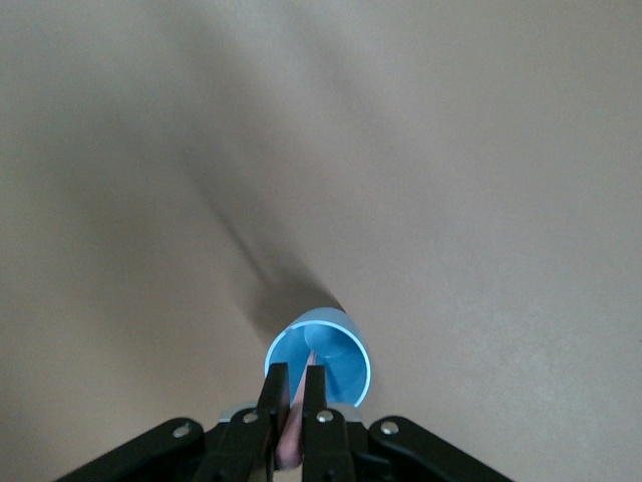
### 8 cm: is pixel (252, 431) farther than that from the camera?
a) Yes
b) No
a) Yes

### 7 cm: is the pale-pink chopstick at (292, 431) farther than that from the camera?
a) Yes
b) No
a) Yes

### 70 cm: is pixel (115, 143) farther than that from the camera?
a) No
b) Yes
a) No

### 70 cm: is pixel (582, 418) farther than that from the camera?
a) Yes
b) No
b) No

